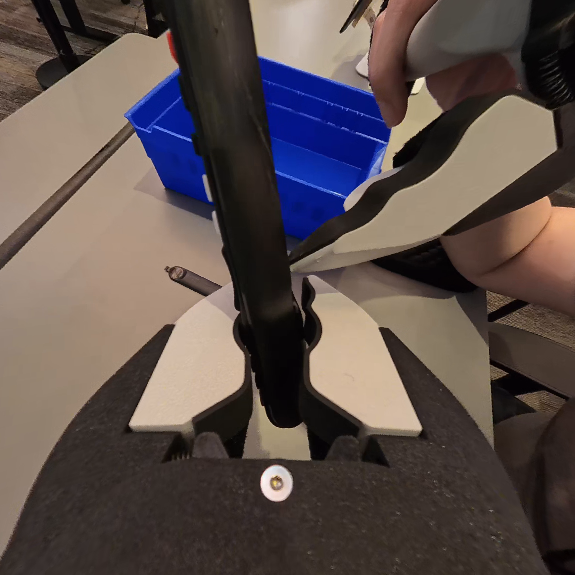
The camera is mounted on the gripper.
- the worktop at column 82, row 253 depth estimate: 318 millimeters.
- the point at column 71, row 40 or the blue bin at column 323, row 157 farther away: The point at column 71, row 40.
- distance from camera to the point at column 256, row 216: 74 millimeters.
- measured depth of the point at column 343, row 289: 350 millimeters.
